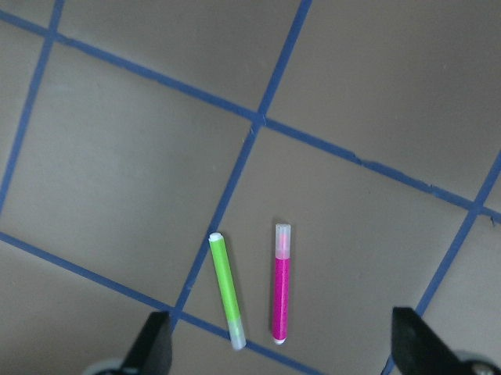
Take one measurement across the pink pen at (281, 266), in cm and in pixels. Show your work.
Physical span ≈ 13.8 cm
Endpoints: (279, 344), (283, 224)
Span in pixels = √((283 - 279)² + (344 - 224)²) = 120 px
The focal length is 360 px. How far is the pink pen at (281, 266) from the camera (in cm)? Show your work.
Depth = focal length · physical span / span in pixels = 360 · 13.8 / 120 = 41.4 cm
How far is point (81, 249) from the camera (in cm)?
41.9
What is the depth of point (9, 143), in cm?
40.7
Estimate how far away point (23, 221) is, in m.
0.420
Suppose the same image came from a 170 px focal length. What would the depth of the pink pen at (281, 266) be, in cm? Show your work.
Depth = focal length · physical span / span in pixels = 170 · 13.8 / 120 = 19.6 cm
